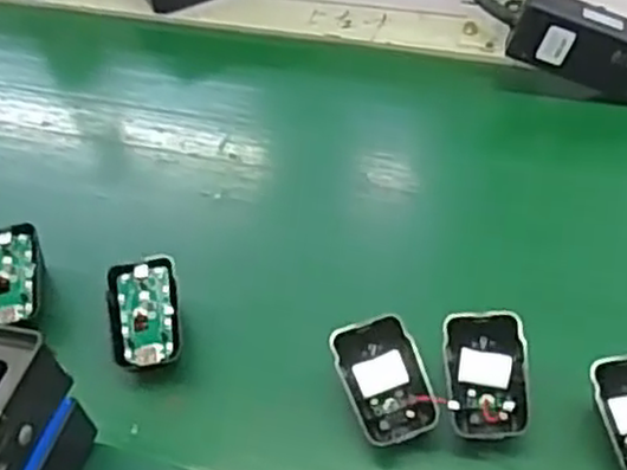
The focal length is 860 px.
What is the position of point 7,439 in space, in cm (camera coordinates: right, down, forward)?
(-14.4, 9.6, 41.2)

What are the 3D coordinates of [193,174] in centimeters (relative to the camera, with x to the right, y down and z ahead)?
(-9.1, -4.6, 65.7)

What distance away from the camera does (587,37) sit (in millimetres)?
614

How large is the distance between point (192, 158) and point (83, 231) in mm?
100

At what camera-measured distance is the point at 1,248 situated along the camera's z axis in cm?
57.9

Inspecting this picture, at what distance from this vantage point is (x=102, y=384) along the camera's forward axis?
54.1cm

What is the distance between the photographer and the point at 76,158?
682mm

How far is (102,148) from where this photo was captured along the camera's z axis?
689 millimetres

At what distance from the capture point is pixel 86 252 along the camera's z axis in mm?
619

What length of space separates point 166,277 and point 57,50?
51.6 cm

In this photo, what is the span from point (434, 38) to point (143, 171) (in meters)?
0.268

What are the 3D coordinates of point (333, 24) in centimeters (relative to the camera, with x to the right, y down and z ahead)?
(1.8, -18.6, 75.9)

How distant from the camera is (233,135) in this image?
679 mm

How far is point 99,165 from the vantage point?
2.210 ft

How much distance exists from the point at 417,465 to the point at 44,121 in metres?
0.435

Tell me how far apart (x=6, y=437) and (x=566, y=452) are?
0.970 ft

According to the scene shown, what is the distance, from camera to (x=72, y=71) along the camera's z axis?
979 millimetres
